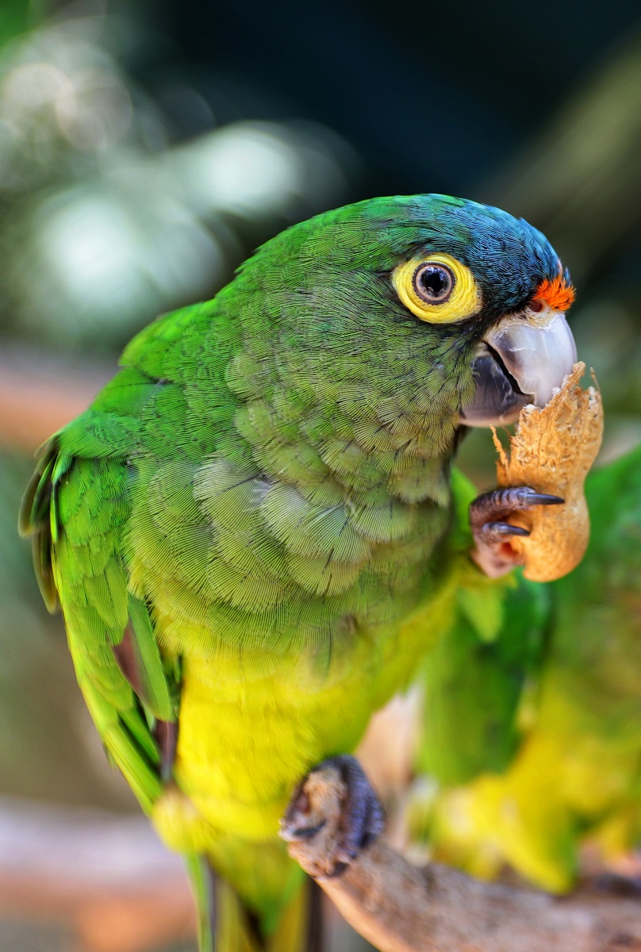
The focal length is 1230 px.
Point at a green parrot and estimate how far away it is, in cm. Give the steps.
Pixel: (289, 520)
Endpoints: (203, 943), (426, 195)
Size in the image = √((426 − 203)² + (943 − 195)²) = 781 px
True size ≈ 12.1 cm
Depth = focal length × true size ÷ size in the image = 1230 × 12.1 ÷ 781 = 19.1 cm
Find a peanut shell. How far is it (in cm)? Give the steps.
Pixel: (555, 472)
Endpoints: (542, 581), (574, 363)
Size in the image = √((574 − 542)² + (581 − 363)²) = 220 px
True size ≈ 3.3 cm
Depth = focal length × true size ÷ size in the image = 1230 × 3.3 ÷ 220 = 18.4 cm
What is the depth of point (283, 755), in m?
0.20
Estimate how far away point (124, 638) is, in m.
0.20
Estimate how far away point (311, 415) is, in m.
0.18
